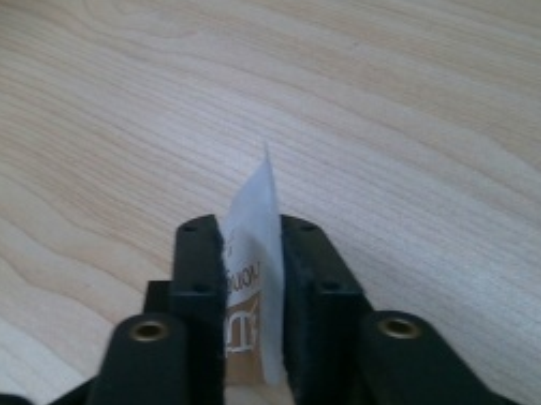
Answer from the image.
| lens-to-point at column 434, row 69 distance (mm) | 182 |
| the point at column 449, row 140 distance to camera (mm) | 168 |
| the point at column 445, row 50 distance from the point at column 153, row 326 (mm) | 161 |
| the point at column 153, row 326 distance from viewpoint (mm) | 69 |
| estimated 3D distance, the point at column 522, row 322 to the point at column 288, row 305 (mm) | 86 |
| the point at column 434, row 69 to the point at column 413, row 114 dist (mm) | 21 |
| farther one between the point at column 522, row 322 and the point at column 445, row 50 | point at column 445, row 50 |
